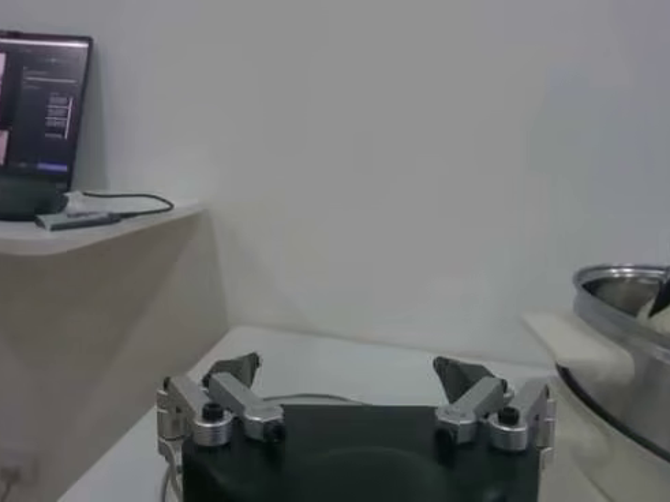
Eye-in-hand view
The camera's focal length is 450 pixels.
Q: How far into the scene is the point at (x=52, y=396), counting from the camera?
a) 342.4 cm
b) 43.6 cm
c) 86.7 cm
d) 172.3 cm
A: c
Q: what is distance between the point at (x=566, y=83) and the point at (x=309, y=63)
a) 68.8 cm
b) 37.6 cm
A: b
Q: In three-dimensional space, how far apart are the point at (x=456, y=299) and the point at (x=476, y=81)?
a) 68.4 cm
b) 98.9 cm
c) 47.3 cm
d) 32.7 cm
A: d
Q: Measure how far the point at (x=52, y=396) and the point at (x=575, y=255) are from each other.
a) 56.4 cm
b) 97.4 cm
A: b
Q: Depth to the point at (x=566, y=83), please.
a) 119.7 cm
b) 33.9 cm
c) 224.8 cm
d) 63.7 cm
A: d
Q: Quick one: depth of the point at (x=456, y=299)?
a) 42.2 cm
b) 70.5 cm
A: b
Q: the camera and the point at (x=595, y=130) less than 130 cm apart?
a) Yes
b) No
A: a
